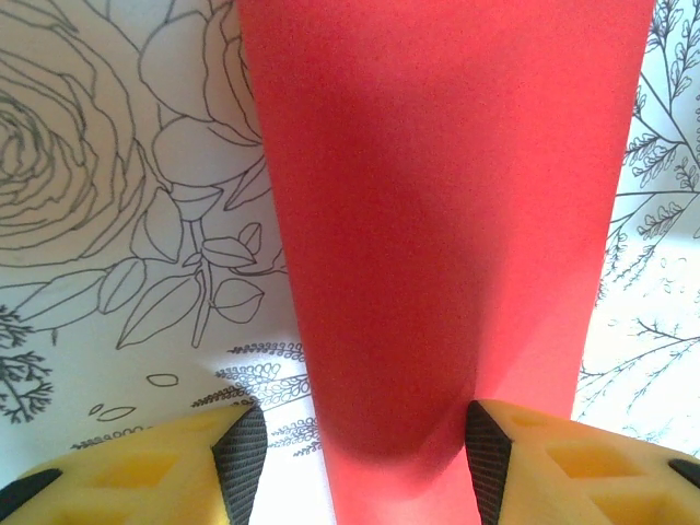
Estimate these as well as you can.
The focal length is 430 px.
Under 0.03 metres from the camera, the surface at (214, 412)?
nope
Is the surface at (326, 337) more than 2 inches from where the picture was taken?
yep
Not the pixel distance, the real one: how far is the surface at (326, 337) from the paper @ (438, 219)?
Best guess: 32 millimetres.
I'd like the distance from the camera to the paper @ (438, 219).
Estimated at 83 millimetres.
